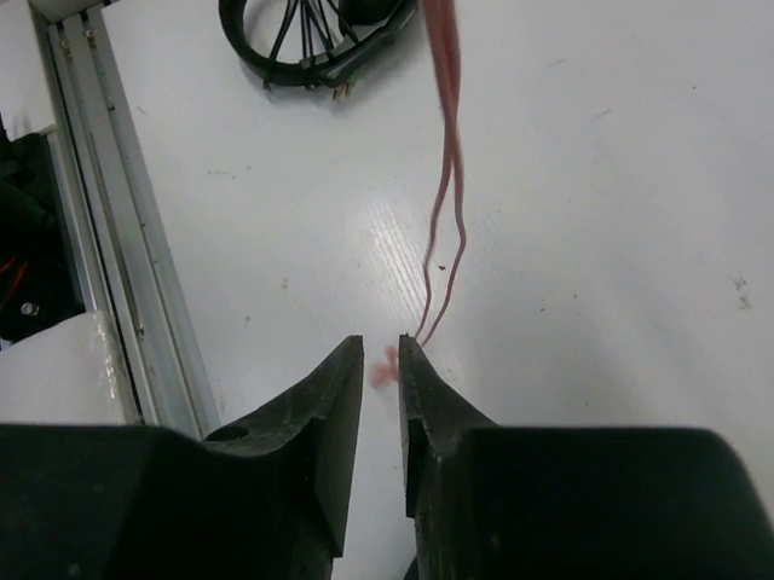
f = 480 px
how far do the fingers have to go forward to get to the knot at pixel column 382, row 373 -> about 9.4cm
